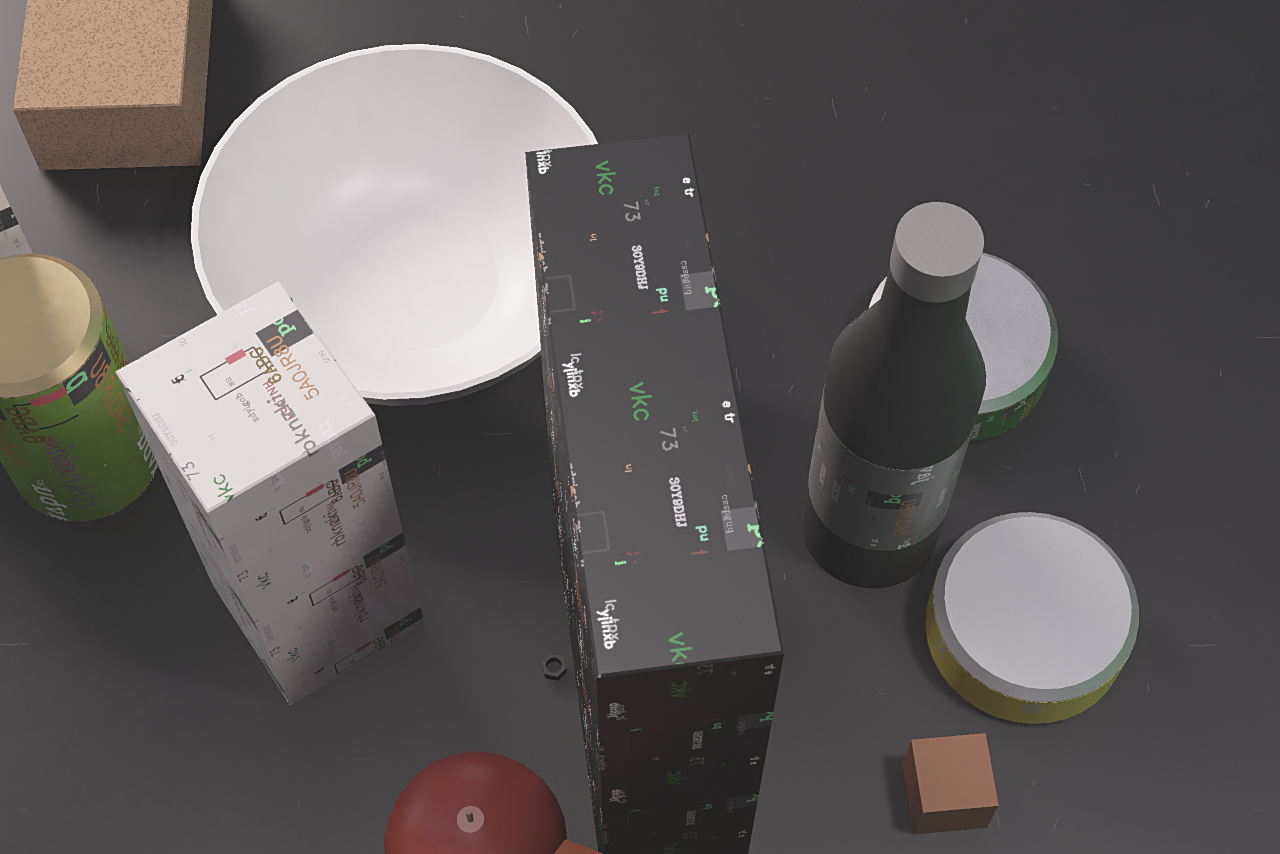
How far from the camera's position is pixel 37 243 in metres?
0.967

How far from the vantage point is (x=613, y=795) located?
0.678 metres

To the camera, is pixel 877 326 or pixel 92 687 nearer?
pixel 877 326

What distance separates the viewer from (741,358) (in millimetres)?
940

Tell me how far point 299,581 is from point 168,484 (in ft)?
0.215

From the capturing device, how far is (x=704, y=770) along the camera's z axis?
668 millimetres

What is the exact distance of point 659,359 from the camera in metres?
0.627

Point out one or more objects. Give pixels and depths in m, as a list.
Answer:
- bottle [898, 408]: 0.754 m

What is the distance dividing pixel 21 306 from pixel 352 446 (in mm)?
179

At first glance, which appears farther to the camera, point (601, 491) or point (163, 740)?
point (163, 740)

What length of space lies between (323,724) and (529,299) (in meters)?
0.218

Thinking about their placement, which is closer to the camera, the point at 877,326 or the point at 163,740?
the point at 877,326

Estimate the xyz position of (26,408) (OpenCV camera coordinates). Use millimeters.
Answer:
(-240, -7, 803)

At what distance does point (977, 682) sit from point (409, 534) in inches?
9.96

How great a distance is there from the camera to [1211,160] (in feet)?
3.253

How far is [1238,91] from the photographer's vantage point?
1011mm

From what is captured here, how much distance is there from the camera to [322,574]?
2.564ft

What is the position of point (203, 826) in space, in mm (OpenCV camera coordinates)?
(-178, 163, 837)
